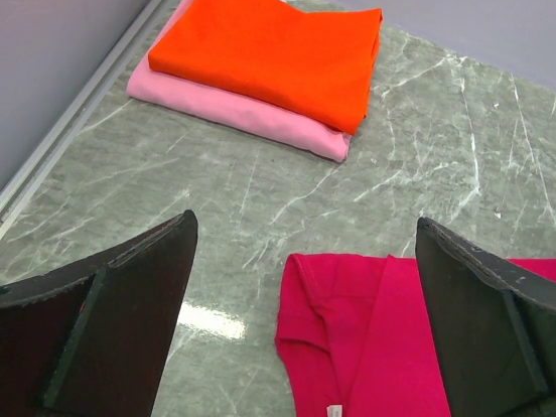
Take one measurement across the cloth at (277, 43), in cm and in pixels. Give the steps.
Real span ≈ 23.9 cm
Edges: (184, 13), (371, 74)
Apparent span = sqrt((371 - 184)^2 + (74 - 13)^2) = 197 px
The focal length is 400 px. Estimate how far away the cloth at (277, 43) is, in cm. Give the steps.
Distance from the camera = focal length * real span / apparent span = 400 * 23.9 / 197 = 48.5 cm
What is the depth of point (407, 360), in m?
0.379
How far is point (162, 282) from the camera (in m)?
0.118
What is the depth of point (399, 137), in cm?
53.0
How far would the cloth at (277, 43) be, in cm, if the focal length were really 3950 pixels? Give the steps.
Distance from the camera = focal length * real span / apparent span = 3950 * 23.9 / 197 = 479.2 cm
